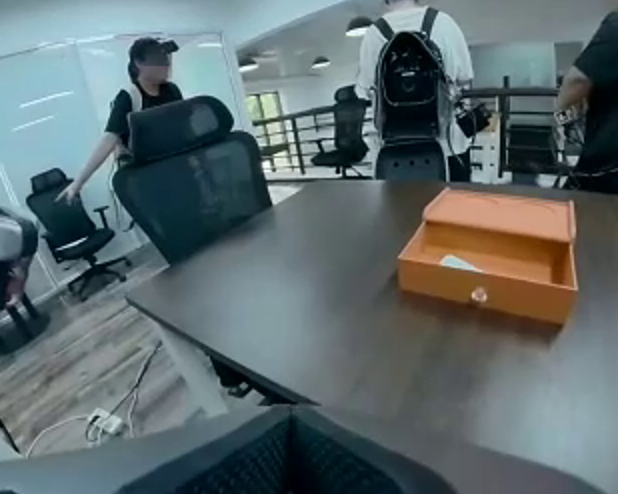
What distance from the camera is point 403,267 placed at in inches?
17.60

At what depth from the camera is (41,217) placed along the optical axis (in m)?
2.129

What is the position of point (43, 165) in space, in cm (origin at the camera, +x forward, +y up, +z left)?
(229.0, 84.0, 256.9)

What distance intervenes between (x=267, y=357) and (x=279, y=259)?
10.98 inches

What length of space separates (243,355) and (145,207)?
0.623 metres

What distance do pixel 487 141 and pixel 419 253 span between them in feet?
7.717

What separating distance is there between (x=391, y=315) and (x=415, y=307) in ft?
0.127

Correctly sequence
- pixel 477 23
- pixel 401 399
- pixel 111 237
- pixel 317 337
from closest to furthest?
pixel 401 399 < pixel 317 337 < pixel 111 237 < pixel 477 23

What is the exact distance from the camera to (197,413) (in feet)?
3.788

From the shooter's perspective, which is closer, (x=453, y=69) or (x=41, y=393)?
(x=453, y=69)

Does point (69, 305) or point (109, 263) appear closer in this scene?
point (69, 305)

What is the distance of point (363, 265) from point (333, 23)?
4.711m

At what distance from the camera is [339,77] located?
4949 millimetres

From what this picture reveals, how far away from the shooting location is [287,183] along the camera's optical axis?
4.391m

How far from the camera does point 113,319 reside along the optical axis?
1915 millimetres

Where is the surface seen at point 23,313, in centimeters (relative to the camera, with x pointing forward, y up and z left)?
(208.8, -58.9, 265.2)

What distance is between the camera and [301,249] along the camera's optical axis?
653 mm

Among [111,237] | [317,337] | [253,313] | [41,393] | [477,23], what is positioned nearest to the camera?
[317,337]

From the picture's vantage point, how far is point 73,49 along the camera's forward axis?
91.90 inches

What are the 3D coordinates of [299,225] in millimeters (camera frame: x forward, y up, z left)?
(784, 58, 26)

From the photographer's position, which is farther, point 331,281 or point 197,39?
point 197,39

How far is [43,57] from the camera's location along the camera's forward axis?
2108mm

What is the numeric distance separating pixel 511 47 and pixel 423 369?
495.1cm
